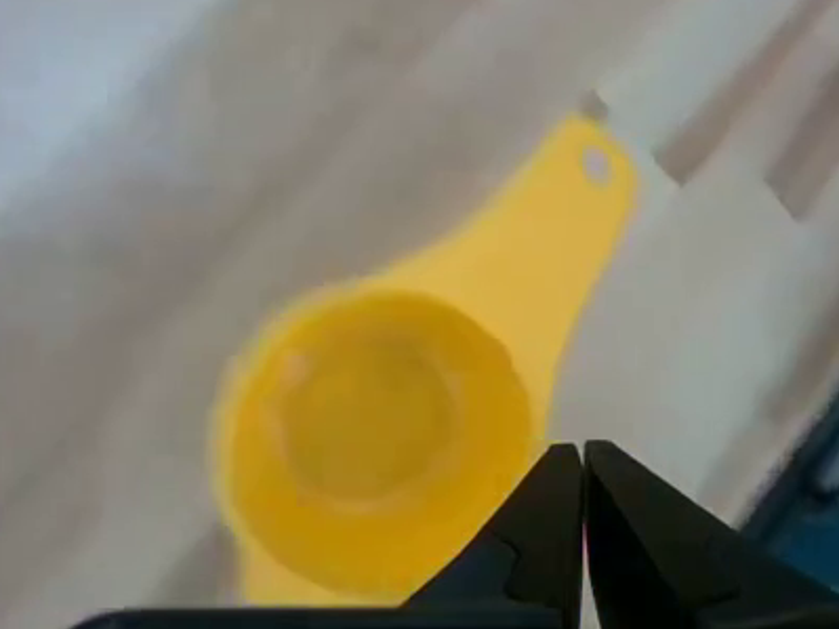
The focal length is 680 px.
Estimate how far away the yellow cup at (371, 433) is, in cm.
18.6
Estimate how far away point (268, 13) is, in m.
0.184
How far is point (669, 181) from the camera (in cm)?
22.7
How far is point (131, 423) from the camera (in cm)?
18.1
